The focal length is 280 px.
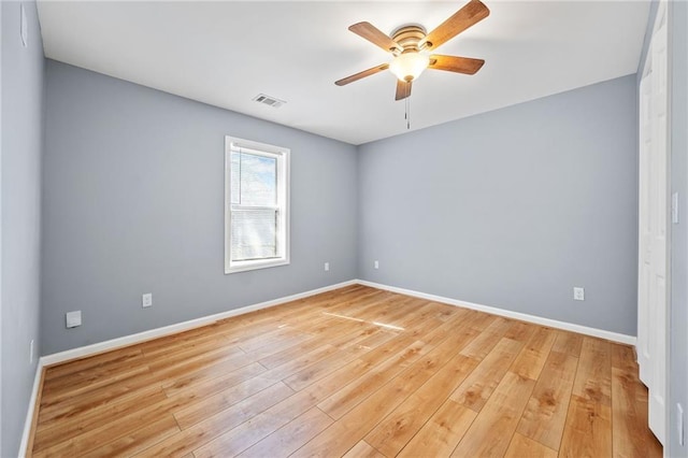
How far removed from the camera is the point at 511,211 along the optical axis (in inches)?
128

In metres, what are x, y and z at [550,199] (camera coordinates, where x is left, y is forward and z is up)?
(-2.23, 2.98, 0.32)

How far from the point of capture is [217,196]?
10.7 ft

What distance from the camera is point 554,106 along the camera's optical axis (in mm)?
2947

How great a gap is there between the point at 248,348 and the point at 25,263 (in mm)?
1607

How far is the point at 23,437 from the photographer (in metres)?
1.37

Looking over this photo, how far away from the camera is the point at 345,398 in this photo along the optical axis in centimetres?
182

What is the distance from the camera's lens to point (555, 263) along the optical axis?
9.73 ft

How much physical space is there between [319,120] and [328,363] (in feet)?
9.67

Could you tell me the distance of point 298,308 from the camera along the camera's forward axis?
12.0ft

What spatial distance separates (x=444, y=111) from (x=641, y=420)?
316cm

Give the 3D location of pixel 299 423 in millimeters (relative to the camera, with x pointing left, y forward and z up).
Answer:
(258, 1597, -1121)

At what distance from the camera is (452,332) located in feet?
9.35

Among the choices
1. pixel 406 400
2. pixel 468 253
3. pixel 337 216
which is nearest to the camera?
pixel 406 400

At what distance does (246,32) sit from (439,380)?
286cm

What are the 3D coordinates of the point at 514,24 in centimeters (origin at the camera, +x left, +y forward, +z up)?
(-116, 188, 139)

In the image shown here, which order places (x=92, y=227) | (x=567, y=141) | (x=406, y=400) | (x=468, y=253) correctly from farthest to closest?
(x=468, y=253)
(x=567, y=141)
(x=92, y=227)
(x=406, y=400)

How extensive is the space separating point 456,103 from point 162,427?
380 cm

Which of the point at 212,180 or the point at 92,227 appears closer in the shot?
the point at 92,227

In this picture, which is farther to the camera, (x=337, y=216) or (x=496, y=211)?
(x=337, y=216)

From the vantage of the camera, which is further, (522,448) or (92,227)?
(92,227)

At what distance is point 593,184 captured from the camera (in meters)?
2.73

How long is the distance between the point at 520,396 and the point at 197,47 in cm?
341
